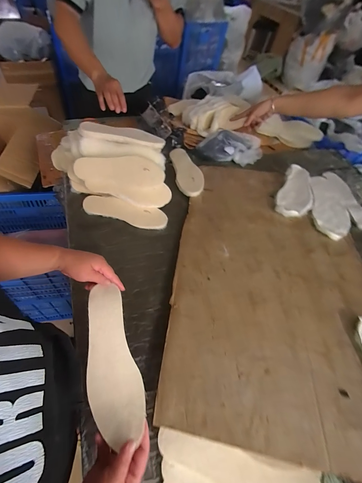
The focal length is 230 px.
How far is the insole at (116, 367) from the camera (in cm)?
41.6
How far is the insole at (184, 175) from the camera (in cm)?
88.0
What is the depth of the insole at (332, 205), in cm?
72.5
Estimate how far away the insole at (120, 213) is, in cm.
74.9
